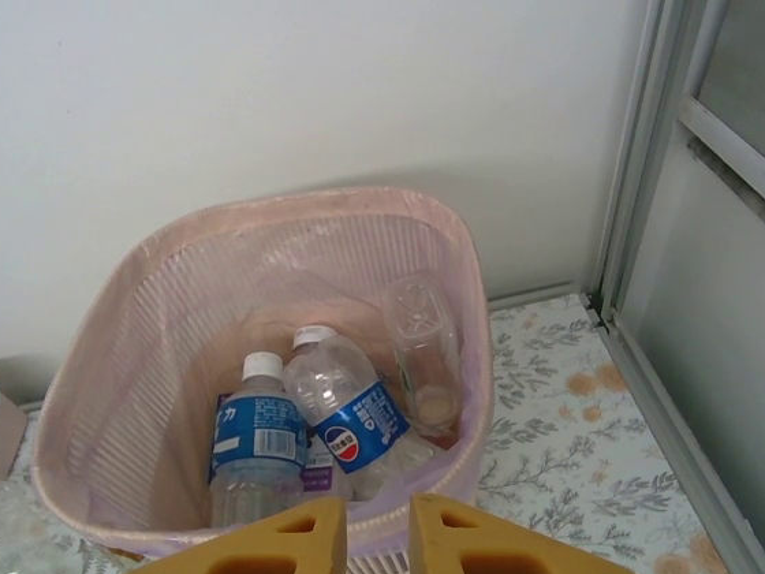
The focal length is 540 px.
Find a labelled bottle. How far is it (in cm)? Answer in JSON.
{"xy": [258, 450], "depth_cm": 35.7}
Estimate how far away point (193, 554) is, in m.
0.071
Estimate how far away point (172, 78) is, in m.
0.469
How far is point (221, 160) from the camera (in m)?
0.533
